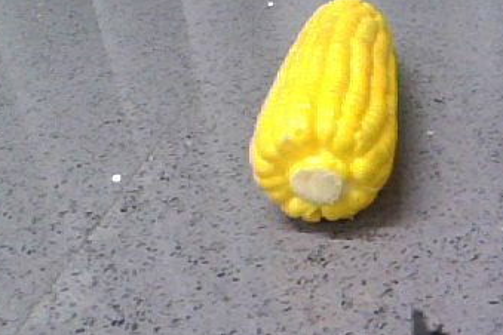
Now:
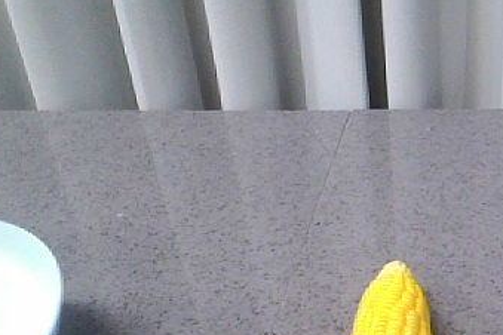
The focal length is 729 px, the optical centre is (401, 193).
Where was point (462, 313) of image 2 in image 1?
[431, 64]
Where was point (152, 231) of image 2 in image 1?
[74, 15]
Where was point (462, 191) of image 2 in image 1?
out of view
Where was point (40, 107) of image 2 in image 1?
out of view
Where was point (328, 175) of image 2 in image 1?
out of view
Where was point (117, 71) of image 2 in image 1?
out of view
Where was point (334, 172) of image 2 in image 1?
out of view
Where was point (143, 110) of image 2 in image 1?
out of view
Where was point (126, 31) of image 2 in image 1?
out of view
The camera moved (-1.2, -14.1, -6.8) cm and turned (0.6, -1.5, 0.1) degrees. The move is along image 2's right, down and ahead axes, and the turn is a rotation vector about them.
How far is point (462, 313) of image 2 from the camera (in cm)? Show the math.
Same point in image 1: (431, 64)
Lens distortion: small
With the camera's turn undone = (431, 64) rotated by (-0.6, 1.5, -0.1) degrees = (450, 72)
Disparity in y = 72 - 313 = -241 px
Pixels from centre = 72 - 193 = -121 px
Depth = (focal length * move down - pixels from centre * move ahead) / disparity = (729 * (-14.1) - (-121) * (-6.8)) / (-241) = (-10278.9 - 822.8) / (-241) = -11101.7 / (-241) = 46.1 cm
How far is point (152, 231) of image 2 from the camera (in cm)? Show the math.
Same point in image 1: (74, 15)
Lens distortion: small
With the camera's turn undone = (74, 15) rotated by (-0.6, 1.5, -0.1) degrees = (97, 26)
Disparity in y = 26 - 231 = -205 px
Pixels from centre = 26 - 193 = -167 px
Depth = (focal length * move down - pixels from centre * move ahead) / disparity = (729 * (-14.1) - (-167) * (-6.8)) / (-205) = (-10278.9 - 1135.6) / (-205) = -11414.5 / (-205) = 55.7 cm
